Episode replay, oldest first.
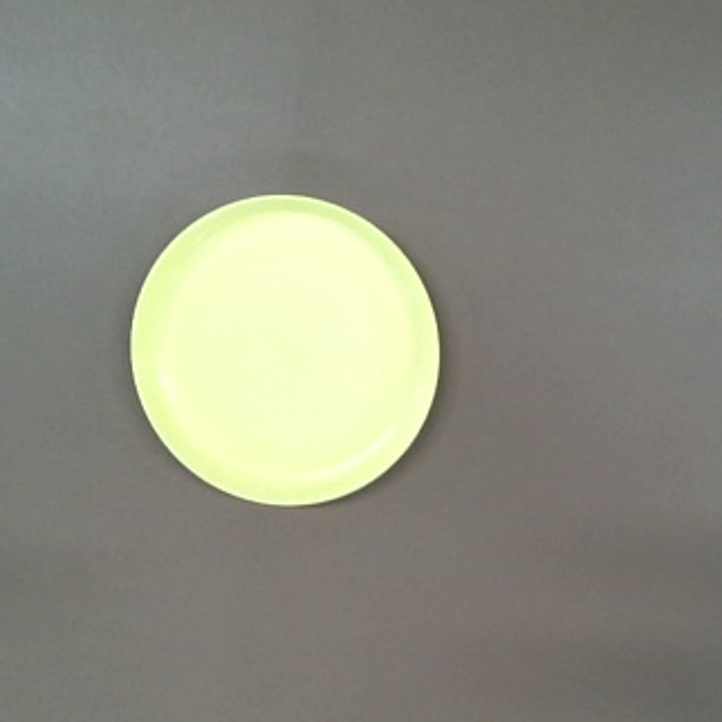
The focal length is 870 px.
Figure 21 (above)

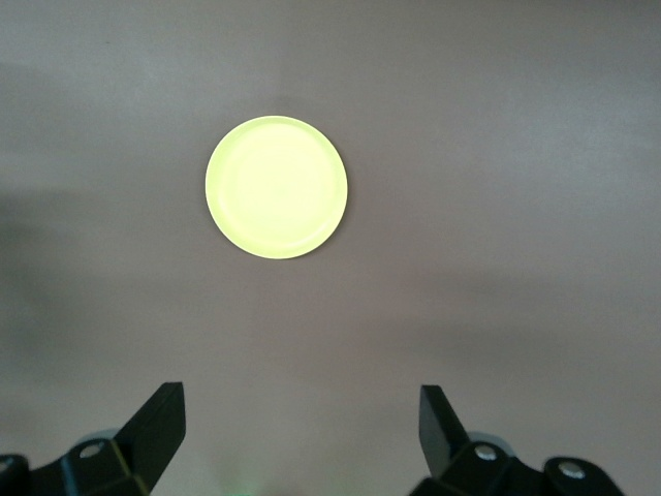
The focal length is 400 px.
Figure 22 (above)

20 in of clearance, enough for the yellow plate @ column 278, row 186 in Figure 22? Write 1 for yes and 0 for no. 1
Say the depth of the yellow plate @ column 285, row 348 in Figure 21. Approximately 21.1 in.
